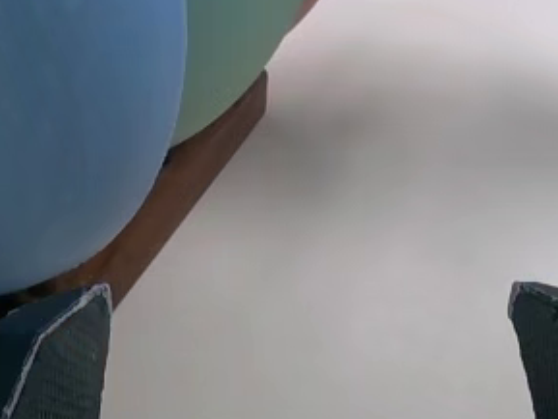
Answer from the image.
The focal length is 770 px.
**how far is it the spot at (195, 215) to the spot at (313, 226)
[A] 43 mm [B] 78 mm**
[A] 43 mm

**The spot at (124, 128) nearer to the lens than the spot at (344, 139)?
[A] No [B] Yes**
[B] Yes

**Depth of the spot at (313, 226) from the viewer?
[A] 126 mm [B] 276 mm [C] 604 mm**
[B] 276 mm

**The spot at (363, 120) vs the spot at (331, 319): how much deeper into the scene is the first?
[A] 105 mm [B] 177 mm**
[A] 105 mm

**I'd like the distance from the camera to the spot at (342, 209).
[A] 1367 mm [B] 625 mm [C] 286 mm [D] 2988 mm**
[C] 286 mm

